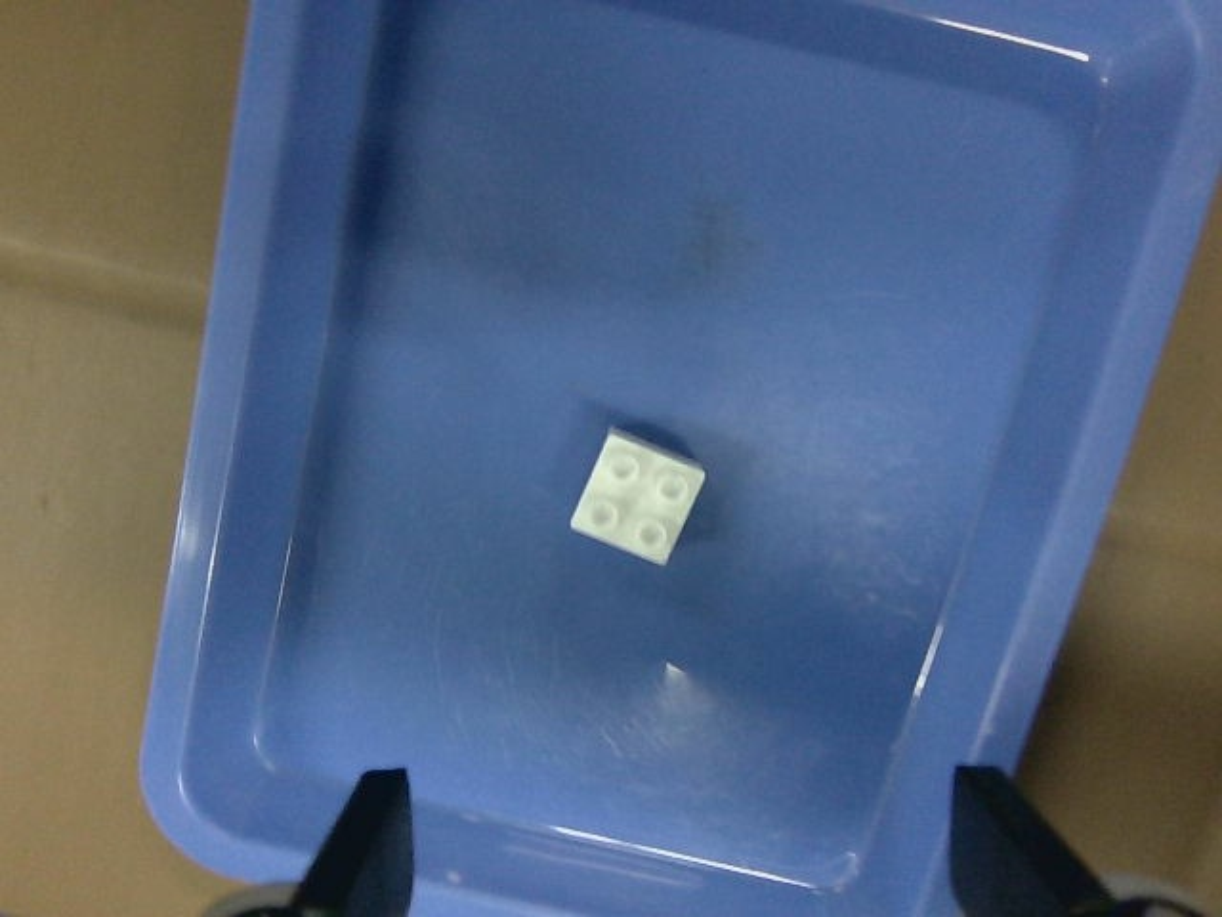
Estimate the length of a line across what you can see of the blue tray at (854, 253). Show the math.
Physical size ≈ 26.9 cm
Edges: (190, 453), (1121, 459)
Size in pixels = sqrt((1121 - 190)^2 + (459 - 453)^2) = 931 px
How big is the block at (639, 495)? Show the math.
Physical size ≈ 3.4 cm
Edges: (617, 547), (660, 447)
Size in pixels = sqrt((660 - 617)^2 + (547 - 447)^2) = 109 px
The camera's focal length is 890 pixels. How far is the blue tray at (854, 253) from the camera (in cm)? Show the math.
Depth = focal length * physical size / size in pixels = 890 * 26.9 / 931 = 25.7 cm
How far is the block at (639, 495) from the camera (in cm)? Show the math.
Depth = focal length * physical size / size in pixels = 890 * 3.4 / 109 = 27.8 cm
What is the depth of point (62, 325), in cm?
28.4
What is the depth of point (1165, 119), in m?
0.242
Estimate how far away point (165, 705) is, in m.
0.273
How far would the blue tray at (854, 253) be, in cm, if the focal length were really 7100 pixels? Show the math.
Depth = focal length * physical size / size in pixels = 7100 * 26.9 / 931 = 205.1 cm
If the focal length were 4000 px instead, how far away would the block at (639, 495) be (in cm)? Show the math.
Depth = focal length * physical size / size in pixels = 4000 * 3.4 / 109 = 124.8 cm
